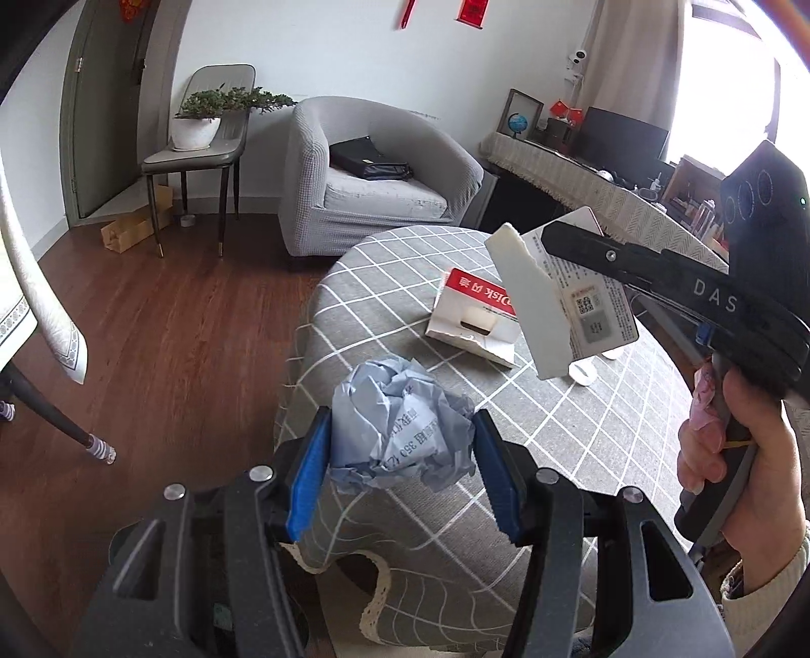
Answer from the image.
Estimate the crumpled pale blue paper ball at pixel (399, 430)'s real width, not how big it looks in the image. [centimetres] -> 5.1 cm
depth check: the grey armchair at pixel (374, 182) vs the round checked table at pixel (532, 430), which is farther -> the grey armchair
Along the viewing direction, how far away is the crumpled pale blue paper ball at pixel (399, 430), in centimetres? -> 9.7 cm
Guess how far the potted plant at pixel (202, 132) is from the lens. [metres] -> 0.830 m
